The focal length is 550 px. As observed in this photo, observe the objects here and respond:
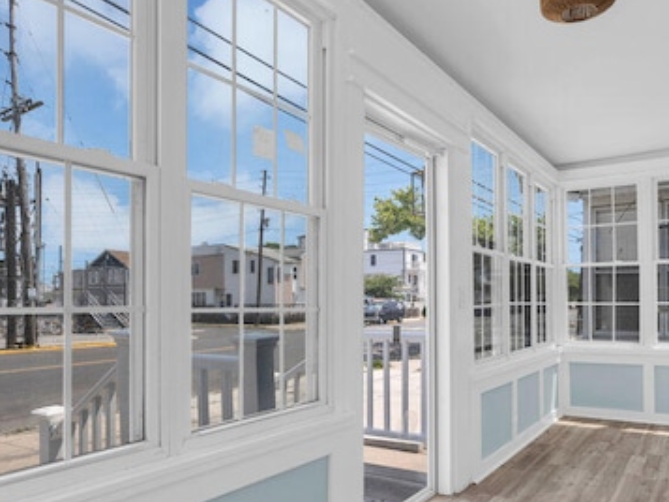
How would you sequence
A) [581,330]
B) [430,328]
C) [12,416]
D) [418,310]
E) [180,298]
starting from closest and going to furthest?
[12,416] → [180,298] → [430,328] → [418,310] → [581,330]

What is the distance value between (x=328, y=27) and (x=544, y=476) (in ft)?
10.5

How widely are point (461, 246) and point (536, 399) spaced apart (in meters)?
2.08

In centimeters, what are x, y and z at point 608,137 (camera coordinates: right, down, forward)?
(242, -99, 477)

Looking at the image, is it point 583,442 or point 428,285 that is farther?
point 583,442

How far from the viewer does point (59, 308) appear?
5.15ft

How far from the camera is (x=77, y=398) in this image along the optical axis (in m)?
1.60

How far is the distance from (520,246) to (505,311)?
28.6 inches

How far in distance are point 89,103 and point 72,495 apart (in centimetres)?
107

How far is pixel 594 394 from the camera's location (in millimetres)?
5319

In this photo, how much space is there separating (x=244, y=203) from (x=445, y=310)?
1740 millimetres

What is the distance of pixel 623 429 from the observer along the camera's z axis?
4.83 m

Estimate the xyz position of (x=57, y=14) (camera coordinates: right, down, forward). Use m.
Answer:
(-0.74, -0.63, 1.64)

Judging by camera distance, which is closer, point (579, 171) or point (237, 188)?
point (237, 188)

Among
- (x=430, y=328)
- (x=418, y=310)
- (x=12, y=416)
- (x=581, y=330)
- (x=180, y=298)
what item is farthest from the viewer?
(x=581, y=330)

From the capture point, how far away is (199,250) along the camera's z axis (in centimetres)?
194

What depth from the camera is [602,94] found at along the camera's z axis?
3.80 metres

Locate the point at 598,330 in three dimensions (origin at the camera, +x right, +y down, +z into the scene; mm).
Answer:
(2773, 837, 5495)

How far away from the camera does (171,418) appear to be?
5.75 ft

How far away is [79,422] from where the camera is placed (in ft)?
5.24

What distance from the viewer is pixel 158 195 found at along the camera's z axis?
5.90 feet

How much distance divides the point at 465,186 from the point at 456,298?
77 centimetres

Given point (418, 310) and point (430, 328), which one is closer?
point (430, 328)
